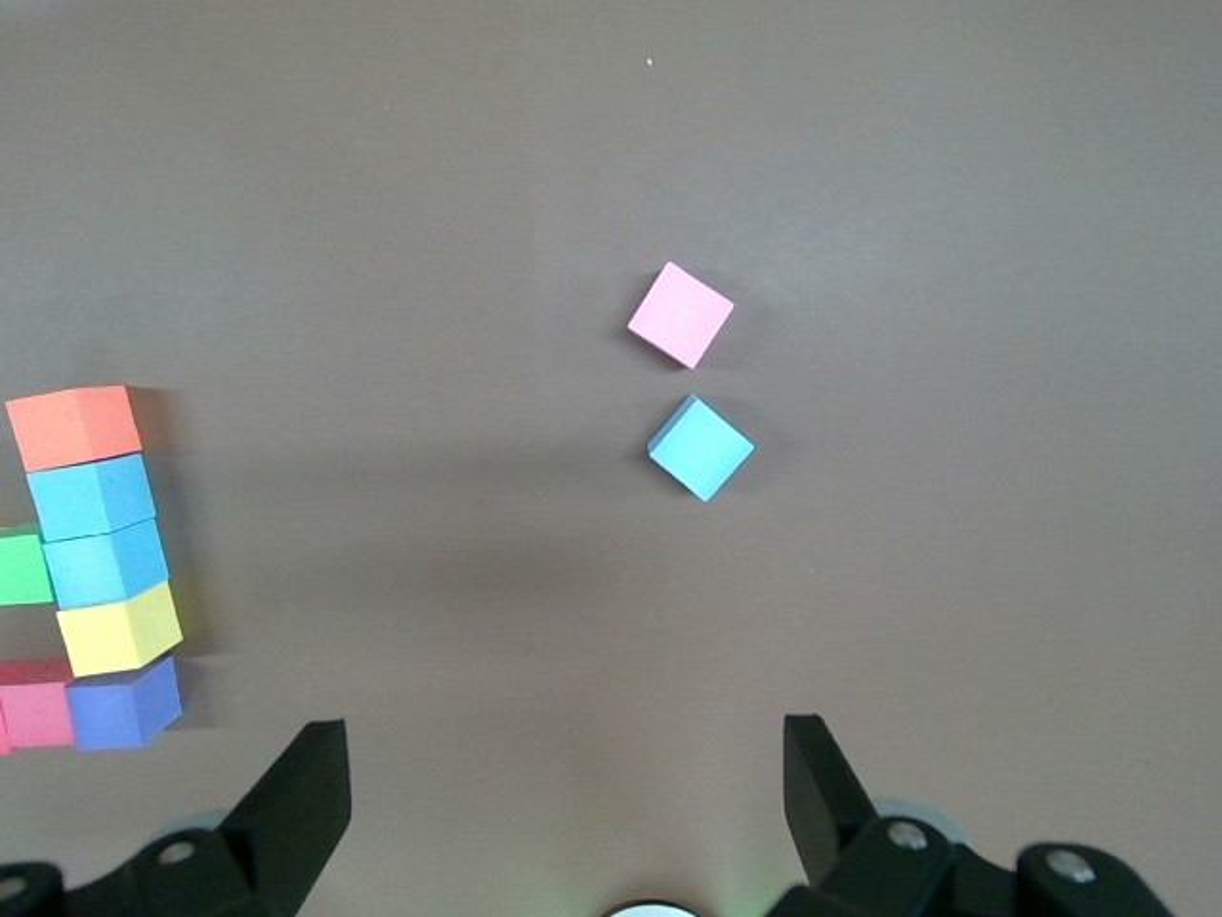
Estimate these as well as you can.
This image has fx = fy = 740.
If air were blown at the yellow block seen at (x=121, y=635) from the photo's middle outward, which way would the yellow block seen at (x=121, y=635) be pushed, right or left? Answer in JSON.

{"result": "left"}

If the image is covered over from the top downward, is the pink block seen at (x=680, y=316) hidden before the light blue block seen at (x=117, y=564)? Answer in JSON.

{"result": "yes"}

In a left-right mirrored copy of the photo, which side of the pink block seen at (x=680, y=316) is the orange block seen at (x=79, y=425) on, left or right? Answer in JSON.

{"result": "right"}

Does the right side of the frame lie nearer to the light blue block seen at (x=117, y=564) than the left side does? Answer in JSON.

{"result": "no"}

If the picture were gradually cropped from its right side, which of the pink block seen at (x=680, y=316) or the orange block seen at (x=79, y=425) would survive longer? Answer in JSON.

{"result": "the orange block"}

